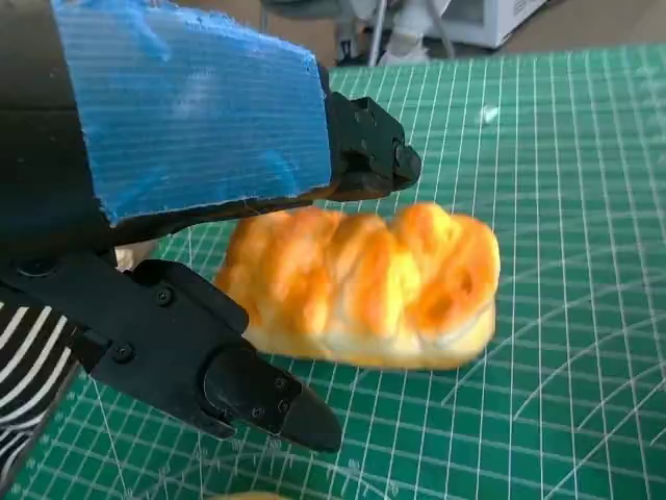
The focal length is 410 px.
- lens-to-spot at pixel <618, 294> distance: 16 cm
- the spot at pixel <606, 395>-to-spot at pixel <644, 190> depth gap: 5 cm
- the spot at pixel <647, 167>/the spot at pixel <431, 426> closer to camera: the spot at pixel <431, 426>
- depth of the spot at pixel <582, 311>: 16 cm
